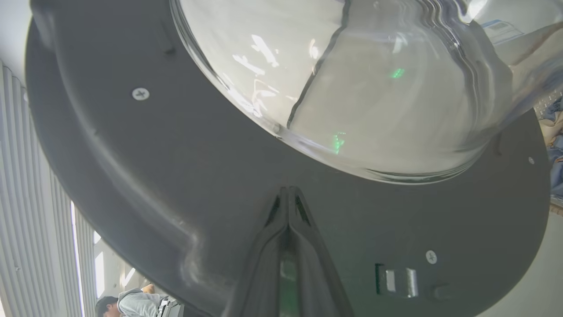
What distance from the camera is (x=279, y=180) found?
0.318 ft

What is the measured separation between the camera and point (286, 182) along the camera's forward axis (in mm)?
98

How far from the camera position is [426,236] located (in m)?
0.105

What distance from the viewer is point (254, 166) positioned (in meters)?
0.097

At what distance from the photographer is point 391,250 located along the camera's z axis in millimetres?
97

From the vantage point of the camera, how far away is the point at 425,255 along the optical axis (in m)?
0.102

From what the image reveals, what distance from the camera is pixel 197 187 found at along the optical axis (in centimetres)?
8.8

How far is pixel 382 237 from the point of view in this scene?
9.9 cm
